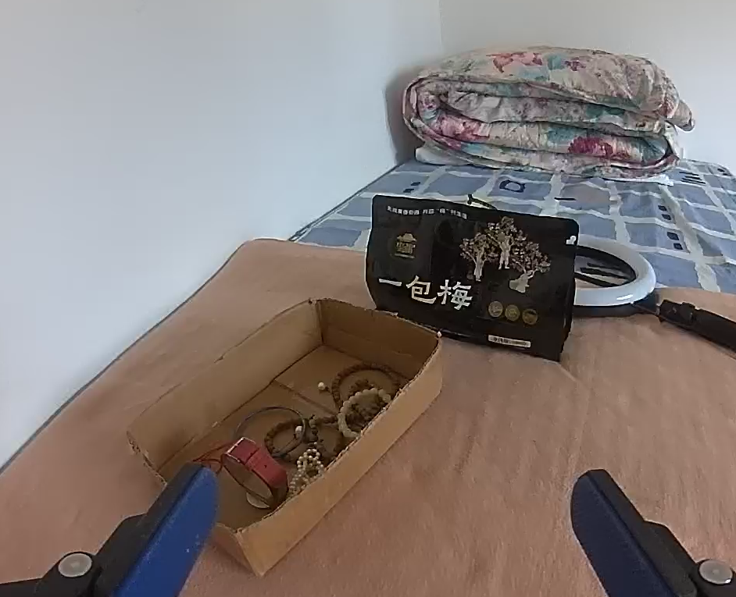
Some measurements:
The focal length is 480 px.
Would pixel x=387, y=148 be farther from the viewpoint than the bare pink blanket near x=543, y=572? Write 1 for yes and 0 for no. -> 1
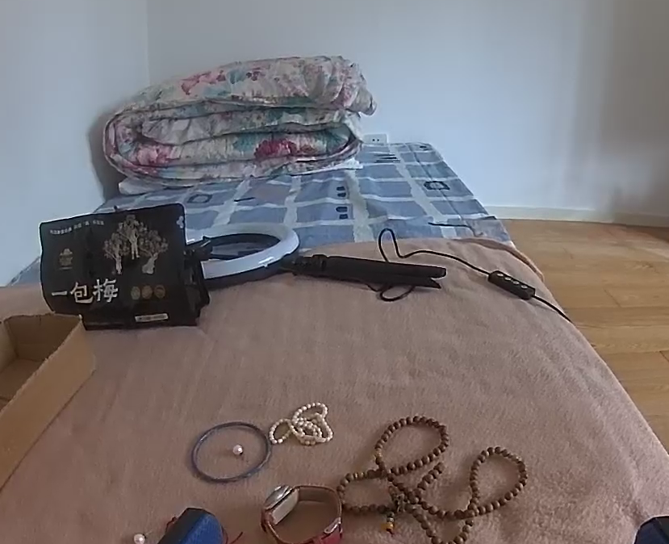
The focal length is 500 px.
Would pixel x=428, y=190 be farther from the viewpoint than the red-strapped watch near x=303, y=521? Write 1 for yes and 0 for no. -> 1
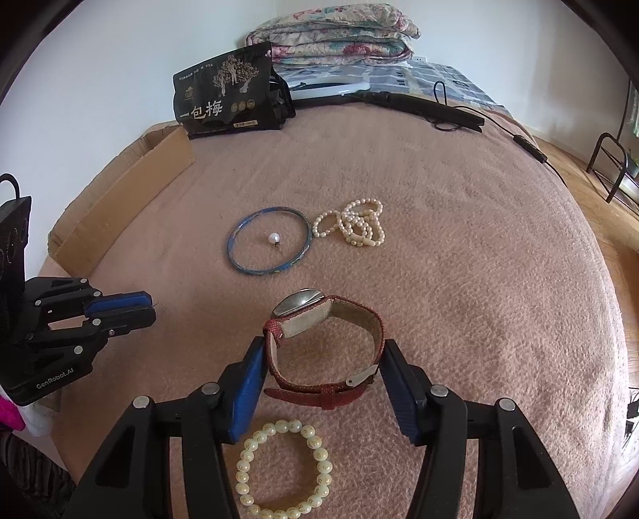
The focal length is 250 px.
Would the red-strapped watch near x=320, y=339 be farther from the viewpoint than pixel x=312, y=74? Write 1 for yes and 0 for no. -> 0
